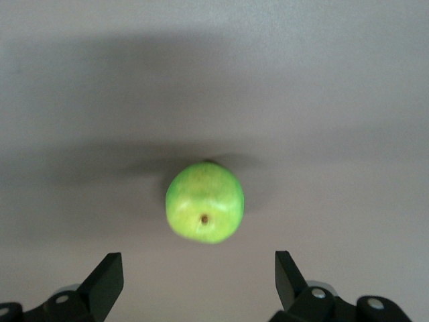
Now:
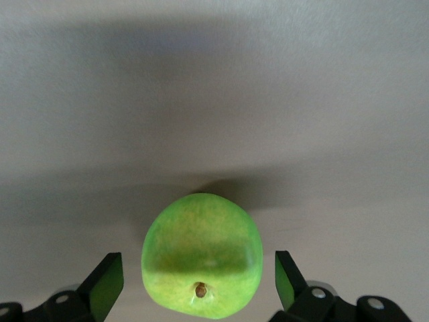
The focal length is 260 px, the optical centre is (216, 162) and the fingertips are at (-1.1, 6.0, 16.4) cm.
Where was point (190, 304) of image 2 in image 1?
[197, 230]
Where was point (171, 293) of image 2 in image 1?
[186, 219]
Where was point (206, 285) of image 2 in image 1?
[208, 216]
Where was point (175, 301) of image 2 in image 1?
[188, 227]
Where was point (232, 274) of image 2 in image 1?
[225, 206]
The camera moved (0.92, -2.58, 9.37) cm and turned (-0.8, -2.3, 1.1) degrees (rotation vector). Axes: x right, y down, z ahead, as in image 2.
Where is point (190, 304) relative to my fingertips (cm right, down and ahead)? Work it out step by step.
Match in image 1: (197, 230)
Lens distortion: small
Without the rotation = (197, 230) rotated by (0.8, 2.3, -1.1) degrees = (209, 226)
Parallax in y = 226 - 304 = -78 px
Pixels from centre = 226 - 162 = 64 px
Depth = (focal length * move down - pixels from centre * move ahead) / parallax = (260 * (-2.58) - 64 * 9.37) / (-78) = (-670.8 - 599.68) / (-78) = -1270.48 / (-78) = 16.3 cm
Right of the camera = (x - centre x) * depth / focal length = (190 - 216) * 16.3 / 260 = -1.6 cm
Down from the camera = (y - centre y) * depth / focal length = (304 - 162) * 16.3 / 260 = 8.9 cm
Offset = (right, down, depth) - fingertips = (-1.6, 8.9, 16.3) - (-1.1, 6.0, 16.4) = (-0.5, 2.9, -0.1) cm
Between the fingers? no
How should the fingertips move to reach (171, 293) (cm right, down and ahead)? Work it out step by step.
Match in image 1: (186, 219)
Lens distortion: small
Without the rotation = (186, 219) rotated by (0.8, 2.3, -1.1) degrees = (198, 215)
Parallax in y = 215 - 293 = -78 px
Pixels from centre = 215 - 162 = 53 px
Depth = (focal length * move down - pixels from centre * move ahead) / parallax = (260 * (-2.58) - 53 * 9.37) / (-78) = (-670.8 - 496.61) / (-78) = -1167.41 / (-78) = 15.0 cm
Right of the camera = (x - centre x) * depth / focal length = (171 - 216) * 15.0 / 260 = -2.6 cm
Down from the camera = (y - centre y) * depth / focal length = (293 - 162) * 15.0 / 260 = 7.6 cm
Offset = (right, down, depth) - fingertips = (-2.6, 7.6, 15.0) - (-1.1, 6.0, 16.4) = (-1.5, 1.6, -1.4) cm
Between the fingers? maybe
